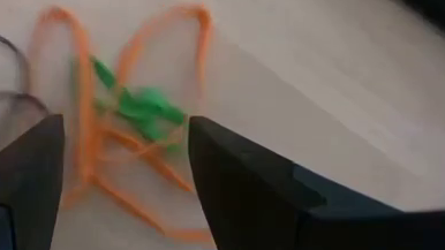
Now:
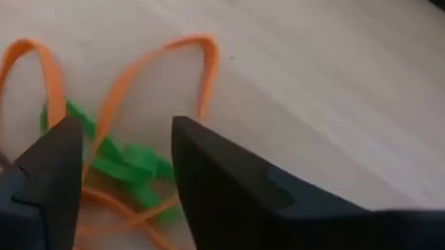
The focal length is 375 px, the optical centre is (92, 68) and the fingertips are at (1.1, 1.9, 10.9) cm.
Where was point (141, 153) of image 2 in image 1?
[149, 94]
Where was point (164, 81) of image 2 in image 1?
[168, 42]
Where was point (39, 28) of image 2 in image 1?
out of view
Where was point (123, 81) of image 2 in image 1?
[136, 42]
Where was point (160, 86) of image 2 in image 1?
[165, 46]
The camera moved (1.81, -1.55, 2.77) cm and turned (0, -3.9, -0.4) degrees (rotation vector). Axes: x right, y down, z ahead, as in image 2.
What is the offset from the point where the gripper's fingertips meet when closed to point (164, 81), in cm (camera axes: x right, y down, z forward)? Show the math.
In image 1: (168, 42)
Lens distortion: small
Corrected for the turn = (168, 42) rotated by (0, 3.9, 0.4) degrees = (195, 42)
Parallax in y = 42 - 81 = -39 px
Pixels from centre = 42 - 68 = -26 px
Depth = (focal length · move down - pixels from centre · move ahead) / parallax = (375 · (-1.55) - (-26) · 2.77) / (-39) = (-581.25 - (-72.02)) / (-39) = -509.23 / (-39) = 13.1 cm
Right of the camera = (x - centre x) · depth / focal length = (164 - 92) · 13.1 / 375 = 2.5 cm
Down from the camera = (y - centre y) · depth / focal length = (81 - 68) · 13.1 / 375 = 0.5 cm
Offset = (right, down, depth) - fingertips = (2.5, 0.5, 13.1) - (1.1, 1.9, 10.9) = (1.4, -1.4, 2.2) cm
Between the fingers? no
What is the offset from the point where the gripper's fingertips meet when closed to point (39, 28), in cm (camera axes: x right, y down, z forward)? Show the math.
In image 1: out of view, so can't triangulate
Depth ≈ 13.2 cm
Right of the camera = (x - centre x) · depth / focal length = (39 - 92) · 13.2 / 375 = -1.9 cm
Down from the camera = (y - centre y) · depth / focal length = (28 - 68) · 13.2 / 375 = -1.4 cm
Offset = (right, down, depth) - fingertips = (-1.9, -1.4, 13.2) - (1.1, 1.9, 10.9) = (-3.0, -3.3, 2.3) cm
Between the fingers? no
